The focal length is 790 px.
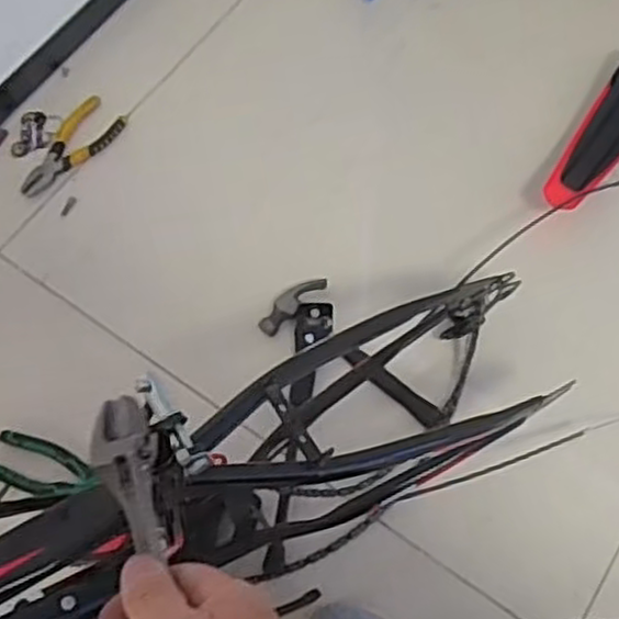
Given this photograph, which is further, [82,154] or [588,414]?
[82,154]

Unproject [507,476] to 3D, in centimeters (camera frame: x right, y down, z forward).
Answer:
(21.4, 18.1, 84.7)

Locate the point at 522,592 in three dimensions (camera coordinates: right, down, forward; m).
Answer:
(0.226, 0.299, 0.834)

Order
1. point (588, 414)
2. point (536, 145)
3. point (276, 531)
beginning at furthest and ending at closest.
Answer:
point (536, 145), point (588, 414), point (276, 531)

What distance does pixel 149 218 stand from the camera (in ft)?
3.334

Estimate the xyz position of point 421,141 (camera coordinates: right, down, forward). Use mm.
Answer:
(152, -227, 1049)

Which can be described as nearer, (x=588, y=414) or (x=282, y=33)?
(x=588, y=414)

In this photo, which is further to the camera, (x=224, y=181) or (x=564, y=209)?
(x=224, y=181)

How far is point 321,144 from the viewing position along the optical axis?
41.54 inches

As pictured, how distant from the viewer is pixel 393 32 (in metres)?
1.088

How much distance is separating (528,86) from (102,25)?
583mm

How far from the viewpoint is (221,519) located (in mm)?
842

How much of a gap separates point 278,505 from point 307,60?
599 millimetres

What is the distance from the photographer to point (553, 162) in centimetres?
98.9

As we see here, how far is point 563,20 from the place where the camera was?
3.478ft

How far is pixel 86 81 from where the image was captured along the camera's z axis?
3.481 ft

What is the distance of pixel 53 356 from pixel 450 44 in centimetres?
66.2

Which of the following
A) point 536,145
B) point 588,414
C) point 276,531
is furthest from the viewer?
point 536,145

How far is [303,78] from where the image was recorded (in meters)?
1.076

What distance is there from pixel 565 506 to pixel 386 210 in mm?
427

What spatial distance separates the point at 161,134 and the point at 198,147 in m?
0.050

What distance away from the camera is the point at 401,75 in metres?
1.072

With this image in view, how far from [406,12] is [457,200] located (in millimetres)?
290
